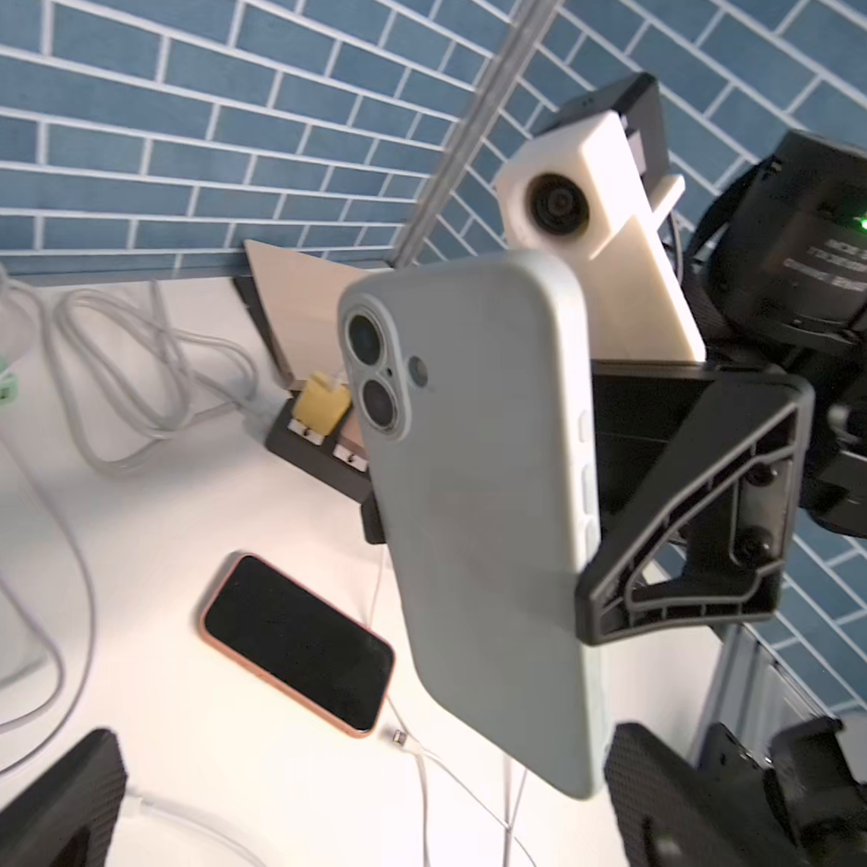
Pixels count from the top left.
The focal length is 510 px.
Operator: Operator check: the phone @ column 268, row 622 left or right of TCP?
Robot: left
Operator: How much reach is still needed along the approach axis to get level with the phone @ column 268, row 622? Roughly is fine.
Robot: ~22cm
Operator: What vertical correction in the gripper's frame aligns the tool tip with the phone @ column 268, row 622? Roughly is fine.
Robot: down 20cm
